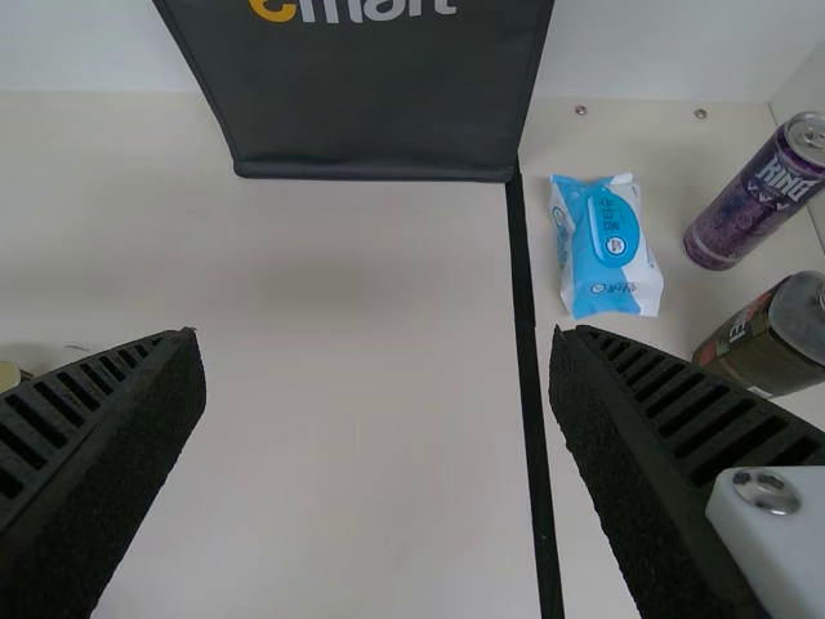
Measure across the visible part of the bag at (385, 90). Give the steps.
Real size ≈ 28.9 cm
Edges: (204, 90), (531, 90)
Size in pixels = 531 − 204 = 327 px
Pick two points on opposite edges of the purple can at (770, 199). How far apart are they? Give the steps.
Real size ≈ 5.2 cm
Edges: (741, 171), (789, 216)
Size in pixels = √((789 − 741)² + (216 − 171)²) = 66 px
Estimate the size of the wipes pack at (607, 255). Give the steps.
Real size ≈ 12.6 cm
Edges: (598, 181), (615, 310)
Size in pixels = √((615 − 598)² + (310 − 181)²) = 130 px
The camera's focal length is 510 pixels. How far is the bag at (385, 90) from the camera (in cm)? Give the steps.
Distance = focal length × real size / size in pixels = 510 × 28.9 / 327 = 45.1 cm
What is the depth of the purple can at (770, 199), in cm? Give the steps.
Distance = focal length × real size / size in pixels = 510 × 5.2 / 66 = 40.2 cm
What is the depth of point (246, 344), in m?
0.462
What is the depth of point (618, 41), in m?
0.532
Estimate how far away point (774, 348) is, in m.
0.348
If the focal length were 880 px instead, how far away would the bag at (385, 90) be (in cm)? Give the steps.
Distance = focal length × real size / size in pixels = 880 × 28.9 / 327 = 77.8 cm
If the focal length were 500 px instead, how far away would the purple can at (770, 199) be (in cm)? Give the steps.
Distance = focal length × real size / size in pixels = 500 × 5.2 / 66 = 39.4 cm
